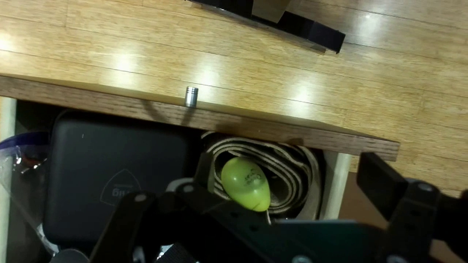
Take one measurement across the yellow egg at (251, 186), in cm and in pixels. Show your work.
True span ≈ 5.3 cm
Opposite edges: (222, 168), (270, 198)
Span in pixels = sqrt((270 - 222)^2 + (198 - 168)^2) = 57 px
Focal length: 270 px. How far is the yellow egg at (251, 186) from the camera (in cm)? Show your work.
Depth = focal length * true span / span in pixels = 270 * 5.3 / 57 = 25.1 cm
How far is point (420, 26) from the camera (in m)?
1.147
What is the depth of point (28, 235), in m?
0.259
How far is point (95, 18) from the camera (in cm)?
115.1
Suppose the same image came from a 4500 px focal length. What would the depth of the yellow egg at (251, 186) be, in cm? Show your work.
Depth = focal length * true span / span in pixels = 4500 * 5.3 / 57 = 418.4 cm
